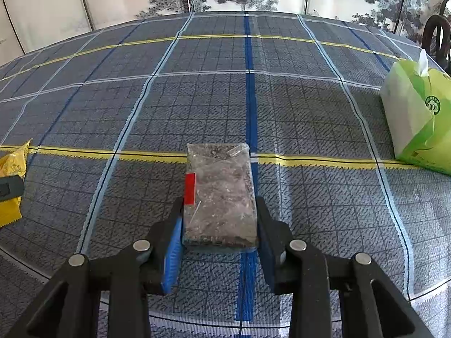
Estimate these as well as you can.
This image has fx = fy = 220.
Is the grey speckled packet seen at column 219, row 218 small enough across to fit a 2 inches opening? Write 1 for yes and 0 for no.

1

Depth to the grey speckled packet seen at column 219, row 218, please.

4 inches

